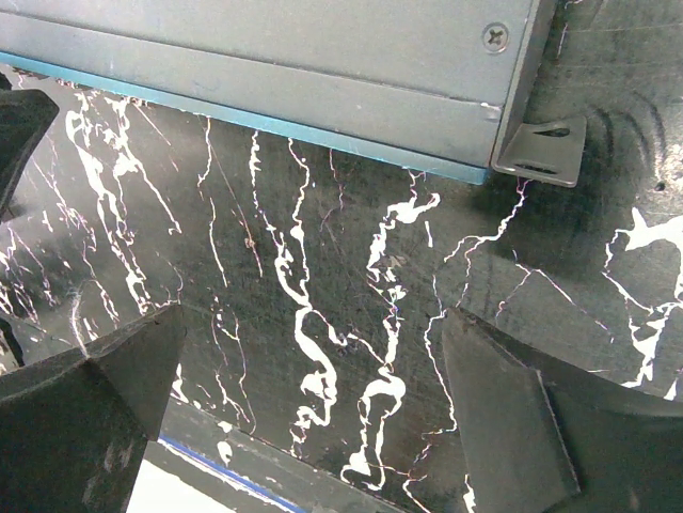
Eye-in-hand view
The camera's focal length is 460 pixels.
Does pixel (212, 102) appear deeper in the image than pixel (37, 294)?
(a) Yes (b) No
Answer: b
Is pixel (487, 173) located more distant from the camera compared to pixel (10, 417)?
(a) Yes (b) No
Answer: a
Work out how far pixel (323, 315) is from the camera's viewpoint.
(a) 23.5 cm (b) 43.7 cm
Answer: a
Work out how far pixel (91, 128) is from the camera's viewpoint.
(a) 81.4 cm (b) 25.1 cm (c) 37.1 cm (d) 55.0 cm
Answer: b
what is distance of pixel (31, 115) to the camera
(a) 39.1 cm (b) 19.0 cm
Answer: b
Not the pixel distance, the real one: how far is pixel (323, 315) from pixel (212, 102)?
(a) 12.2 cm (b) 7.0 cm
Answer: a
